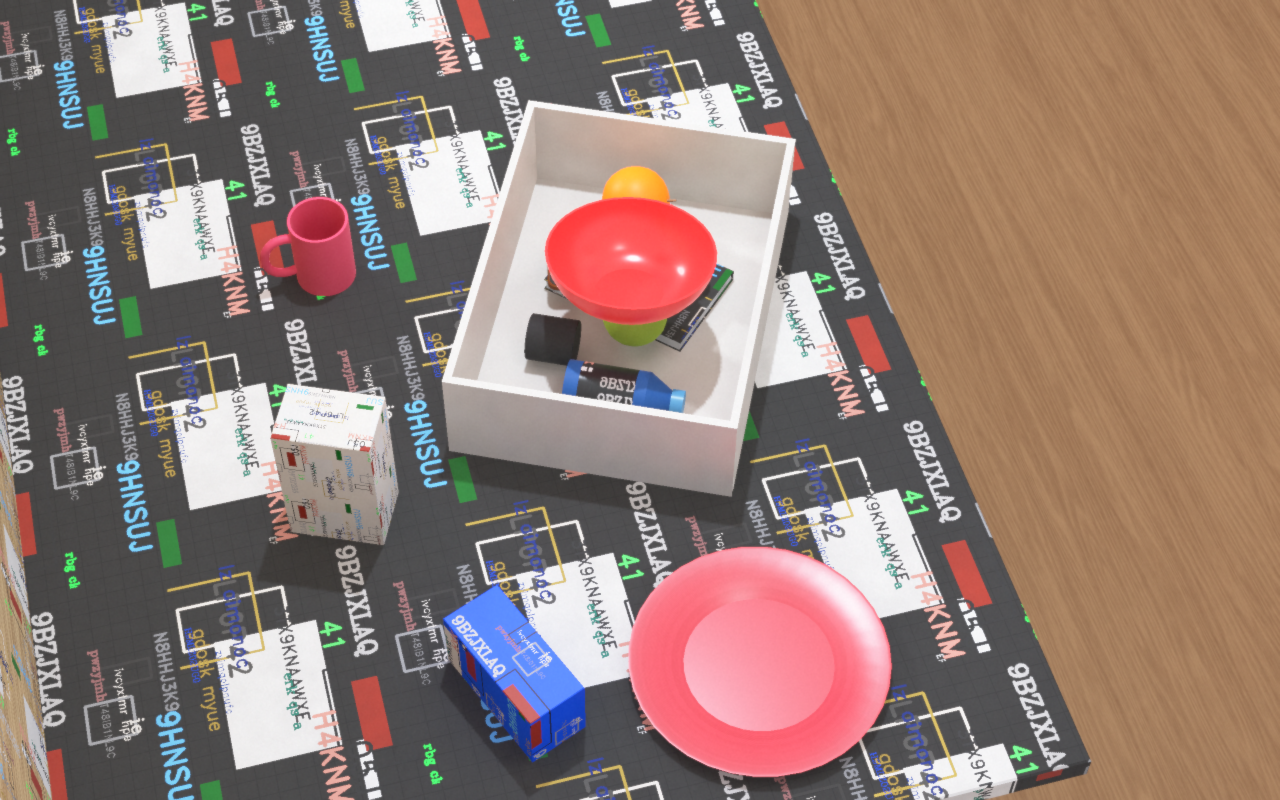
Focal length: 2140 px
Input: what depth is the plate @ (x=759, y=661) at
Reply in plain English.
Output: 2.09 meters, roughly.
Input: Estimate how far from the lens the bowl @ (x=630, y=259) is. Reply in plain English.
Output: Around 2.29 meters.
Input: Guess how far the cylinder @ (x=552, y=339) is from the lens. Reply in plain English.
Output: 2.27 meters from the camera.
Input: What's the range from the camera to the bottle @ (x=621, y=386)? Reply in plain English.
Output: About 2.22 meters from the camera.
Input: The point at (x=807, y=594) — depth? Reply in plain English.
Output: It's roughly 2.13 meters from the lens.
Input: What's the straight distance from the plate @ (x=759, y=661) over to the cylinder @ (x=552, y=339)? Reply in plain English.
Output: 0.42 meters
